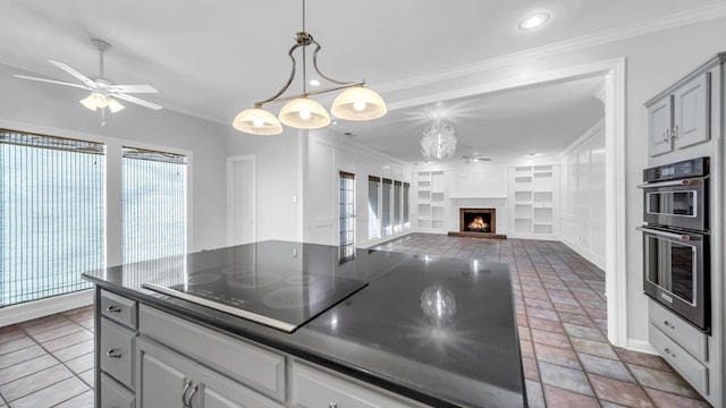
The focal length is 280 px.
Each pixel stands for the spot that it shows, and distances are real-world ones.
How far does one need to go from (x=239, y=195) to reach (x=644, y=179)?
17.4 ft

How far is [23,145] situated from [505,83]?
504cm

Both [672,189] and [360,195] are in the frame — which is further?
[360,195]

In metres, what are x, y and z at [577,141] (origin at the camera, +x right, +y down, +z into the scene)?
(4.64, -1.36, 5.99)

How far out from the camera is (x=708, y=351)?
5.18 feet

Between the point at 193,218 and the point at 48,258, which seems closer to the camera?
the point at 48,258

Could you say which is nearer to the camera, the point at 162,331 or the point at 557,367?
the point at 162,331

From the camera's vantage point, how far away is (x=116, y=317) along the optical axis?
1.34 metres

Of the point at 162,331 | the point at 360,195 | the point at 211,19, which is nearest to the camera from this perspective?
the point at 162,331

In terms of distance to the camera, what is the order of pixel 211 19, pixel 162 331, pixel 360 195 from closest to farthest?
pixel 162 331
pixel 211 19
pixel 360 195

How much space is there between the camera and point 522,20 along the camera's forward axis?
86.1 inches

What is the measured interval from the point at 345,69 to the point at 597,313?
3774 millimetres

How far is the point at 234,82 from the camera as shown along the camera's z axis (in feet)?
11.1

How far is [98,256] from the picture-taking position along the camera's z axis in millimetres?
3504

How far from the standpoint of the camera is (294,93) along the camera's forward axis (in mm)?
3615

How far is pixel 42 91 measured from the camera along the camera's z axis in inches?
120

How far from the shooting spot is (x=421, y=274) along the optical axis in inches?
57.6

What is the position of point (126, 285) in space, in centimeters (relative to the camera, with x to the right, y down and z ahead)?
(-107, 37, 125)

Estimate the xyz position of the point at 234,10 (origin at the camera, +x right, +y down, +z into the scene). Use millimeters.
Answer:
(-984, -1478, 2119)

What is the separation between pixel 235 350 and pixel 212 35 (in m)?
2.64

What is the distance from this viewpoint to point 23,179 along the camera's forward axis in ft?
9.62

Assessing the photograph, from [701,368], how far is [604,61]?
229 cm

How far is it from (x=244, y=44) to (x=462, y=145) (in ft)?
17.3
